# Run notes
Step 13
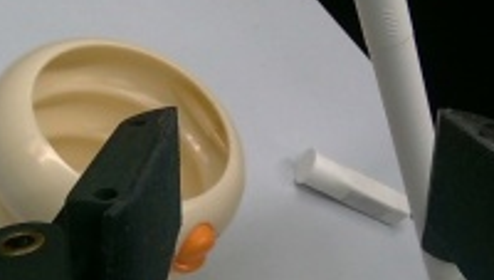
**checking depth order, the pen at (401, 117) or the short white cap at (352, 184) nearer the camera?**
The pen

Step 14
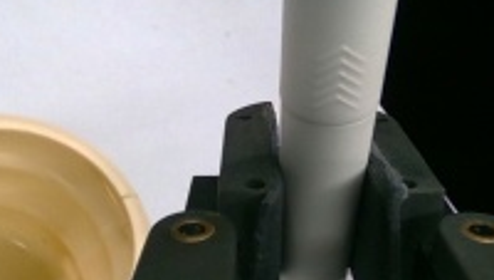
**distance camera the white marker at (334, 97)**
3.1 inches

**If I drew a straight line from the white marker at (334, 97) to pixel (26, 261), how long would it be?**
8.7 inches

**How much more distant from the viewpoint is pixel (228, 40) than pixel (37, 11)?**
3.4 inches

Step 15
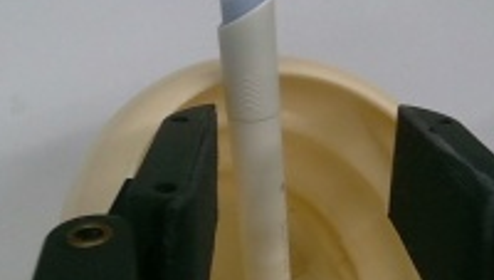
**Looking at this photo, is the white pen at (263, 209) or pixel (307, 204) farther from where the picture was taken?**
Pixel (307, 204)

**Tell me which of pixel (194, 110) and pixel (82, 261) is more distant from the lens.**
Pixel (194, 110)

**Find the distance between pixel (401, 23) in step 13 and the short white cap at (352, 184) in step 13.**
9.6 inches

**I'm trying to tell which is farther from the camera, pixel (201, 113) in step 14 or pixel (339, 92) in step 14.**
Pixel (201, 113) in step 14

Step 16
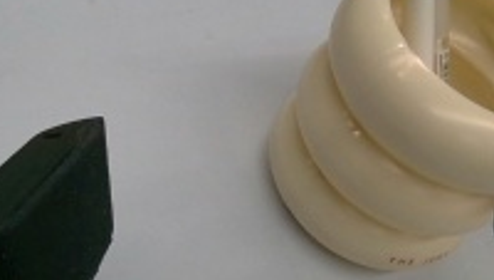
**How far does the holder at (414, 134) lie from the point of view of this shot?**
6.8 inches

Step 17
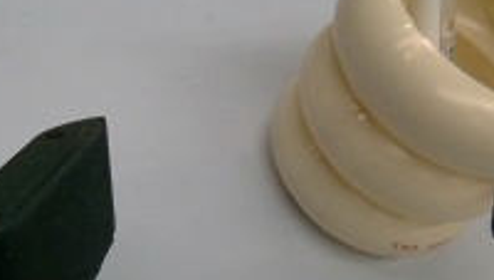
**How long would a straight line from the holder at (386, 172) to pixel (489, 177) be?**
1.4 inches

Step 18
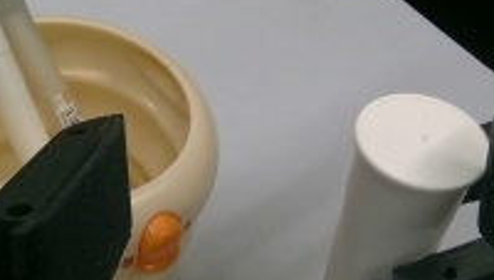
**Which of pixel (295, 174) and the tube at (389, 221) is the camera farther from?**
Pixel (295, 174)

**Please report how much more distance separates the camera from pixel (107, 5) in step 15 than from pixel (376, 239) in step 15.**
3.3 inches

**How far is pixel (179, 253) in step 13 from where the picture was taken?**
7.4 inches

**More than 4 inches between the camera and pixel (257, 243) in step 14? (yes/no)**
No

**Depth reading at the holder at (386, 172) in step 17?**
7.4 inches

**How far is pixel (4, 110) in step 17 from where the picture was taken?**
8.4 inches

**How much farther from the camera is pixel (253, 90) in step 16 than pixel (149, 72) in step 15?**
1.7 inches

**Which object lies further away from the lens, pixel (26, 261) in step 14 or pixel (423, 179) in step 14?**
Pixel (26, 261) in step 14

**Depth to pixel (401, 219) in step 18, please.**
4.7 inches

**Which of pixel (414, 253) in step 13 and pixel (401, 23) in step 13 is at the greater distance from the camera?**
Pixel (414, 253) in step 13

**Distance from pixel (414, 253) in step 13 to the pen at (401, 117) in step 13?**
10.6 inches

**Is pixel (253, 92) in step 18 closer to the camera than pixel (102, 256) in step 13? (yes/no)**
No

